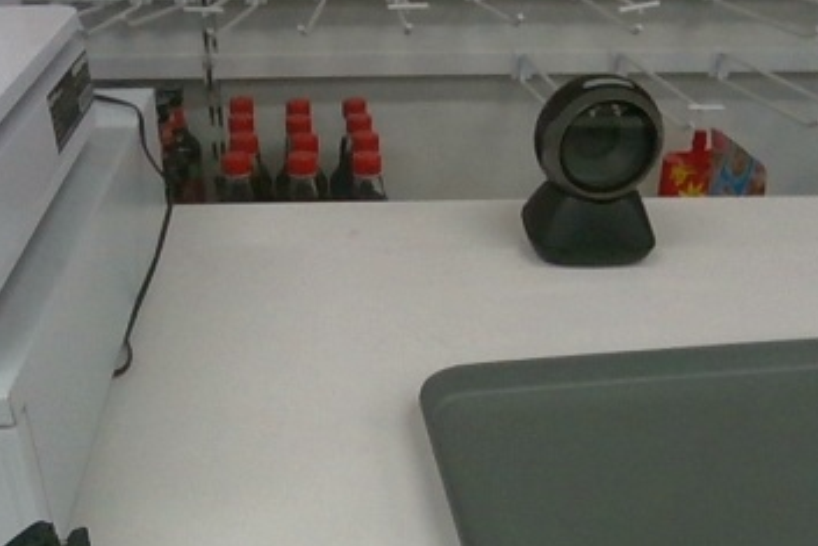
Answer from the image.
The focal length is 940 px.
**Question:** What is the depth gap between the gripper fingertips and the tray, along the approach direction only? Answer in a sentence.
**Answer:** It's 278 mm.

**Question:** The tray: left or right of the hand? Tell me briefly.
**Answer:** My answer: right.

